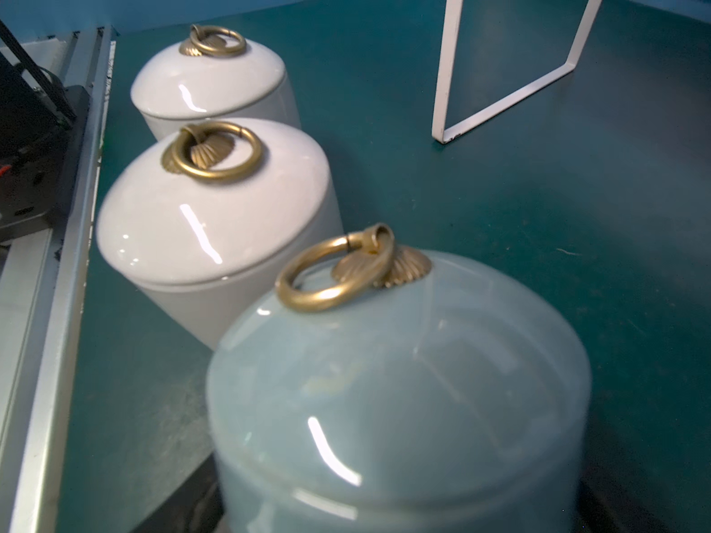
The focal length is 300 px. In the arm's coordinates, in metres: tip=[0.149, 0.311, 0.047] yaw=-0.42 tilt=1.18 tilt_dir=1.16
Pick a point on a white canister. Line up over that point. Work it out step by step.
White canister: pixel (217, 74)
Going straight down, the gripper lands at: (388, 455)
Gap right in the image: about -0.082 m
Gap up in the image: about 0.131 m
Image right, in the arm's axes = (cos(yaw), sin(yaw)) = (cos(-0.42), sin(-0.42)) = (0.913, -0.408)
Image up, in the arm's axes = (-sin(yaw), cos(yaw)) = (0.408, 0.913)
Move = gap right * image right + gap up * image up = -0.082 * (0.913, -0.408) + 0.131 * (0.408, 0.913) = (-0.021, 0.153) m
Goal = tip + move = (0.149, 0.311) + (-0.021, 0.153) = (0.128, 0.464) m
Length of the move = sqrt((-0.021)^2 + 0.153^2) = 0.154 m
Lined up already (within 0.02 m)? 0.154 >= 0.02, so no
